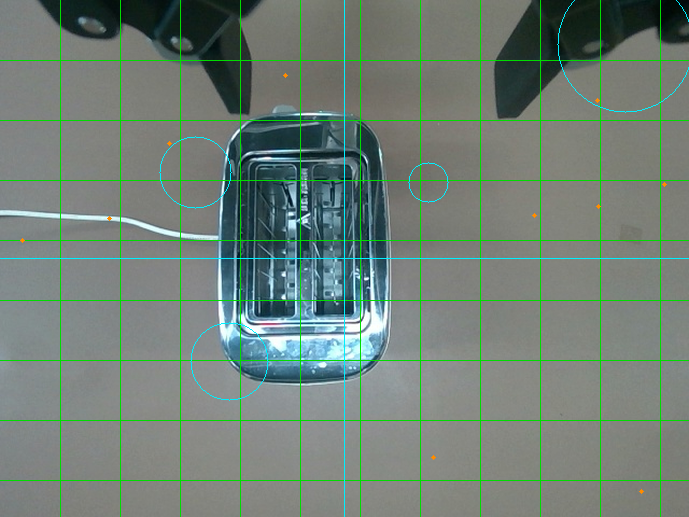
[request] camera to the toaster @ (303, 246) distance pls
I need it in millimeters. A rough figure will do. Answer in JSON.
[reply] {"value_mm": 376}
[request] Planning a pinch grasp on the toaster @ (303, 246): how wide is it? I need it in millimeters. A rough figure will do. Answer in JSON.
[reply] {"value_mm": 154}
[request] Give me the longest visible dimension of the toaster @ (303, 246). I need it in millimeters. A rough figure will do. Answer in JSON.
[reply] {"value_mm": 247}
